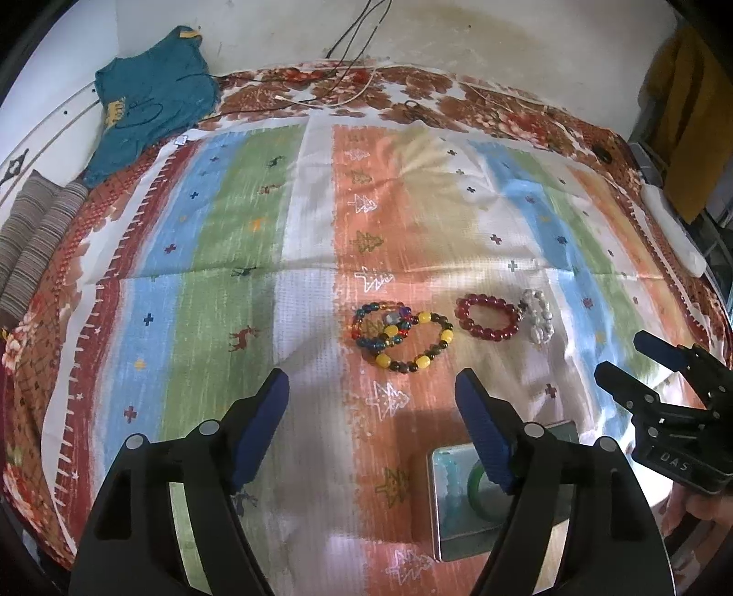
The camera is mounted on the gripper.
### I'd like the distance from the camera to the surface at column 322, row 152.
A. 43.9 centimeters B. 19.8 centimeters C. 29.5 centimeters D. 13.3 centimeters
A. 43.9 centimeters

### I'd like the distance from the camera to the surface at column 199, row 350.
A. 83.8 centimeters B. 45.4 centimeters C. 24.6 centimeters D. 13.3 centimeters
C. 24.6 centimeters

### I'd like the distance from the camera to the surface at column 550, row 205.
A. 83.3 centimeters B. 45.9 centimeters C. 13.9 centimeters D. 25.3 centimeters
B. 45.9 centimeters

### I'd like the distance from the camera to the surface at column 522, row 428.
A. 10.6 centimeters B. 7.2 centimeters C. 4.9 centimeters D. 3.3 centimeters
B. 7.2 centimeters

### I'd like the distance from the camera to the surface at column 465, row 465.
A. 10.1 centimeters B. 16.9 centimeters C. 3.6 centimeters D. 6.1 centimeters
B. 16.9 centimeters

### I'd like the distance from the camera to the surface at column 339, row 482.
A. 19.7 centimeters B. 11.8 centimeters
A. 19.7 centimeters

